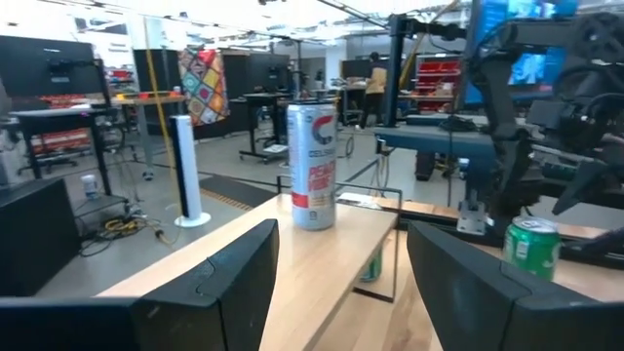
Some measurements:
Suppose someone mistakenly exchanged the positions of the green can near (x=531, y=248) and the silver can near (x=313, y=126). Would the green can near (x=531, y=248) end up on the right or left of the silver can near (x=313, y=126) from this camera's view?
A. right
B. left
B. left

To widen the gap between the silver can near (x=313, y=126) and the green can near (x=531, y=248) by moving only the green can near (x=531, y=248), should it be shoved left or right in the image?
A. right
B. left
A. right

